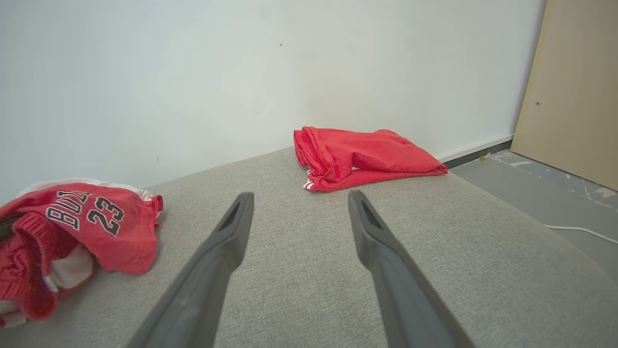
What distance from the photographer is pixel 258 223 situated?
0.290 meters

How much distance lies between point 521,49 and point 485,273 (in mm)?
981

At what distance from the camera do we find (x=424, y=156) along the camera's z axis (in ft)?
1.177

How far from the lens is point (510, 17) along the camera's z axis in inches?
28.15

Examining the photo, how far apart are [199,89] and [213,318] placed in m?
0.621

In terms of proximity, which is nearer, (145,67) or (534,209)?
(145,67)

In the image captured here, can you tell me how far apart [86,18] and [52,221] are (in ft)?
1.669

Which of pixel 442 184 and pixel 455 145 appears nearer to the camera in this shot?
pixel 442 184

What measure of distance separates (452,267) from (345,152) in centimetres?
19.5

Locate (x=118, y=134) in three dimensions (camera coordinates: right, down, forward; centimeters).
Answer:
(-45.8, -13.8, 55.6)

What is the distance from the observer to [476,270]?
0.699ft

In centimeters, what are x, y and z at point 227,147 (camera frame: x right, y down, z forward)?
(-22.5, -12.1, 64.3)

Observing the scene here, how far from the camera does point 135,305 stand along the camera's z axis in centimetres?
21.4

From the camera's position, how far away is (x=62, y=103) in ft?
1.627

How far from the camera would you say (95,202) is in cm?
22.7

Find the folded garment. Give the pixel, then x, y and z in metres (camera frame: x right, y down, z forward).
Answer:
[361,156], at (0.073, -0.050, 0.337)

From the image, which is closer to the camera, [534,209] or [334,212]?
[334,212]

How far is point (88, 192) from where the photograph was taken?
0.229 metres
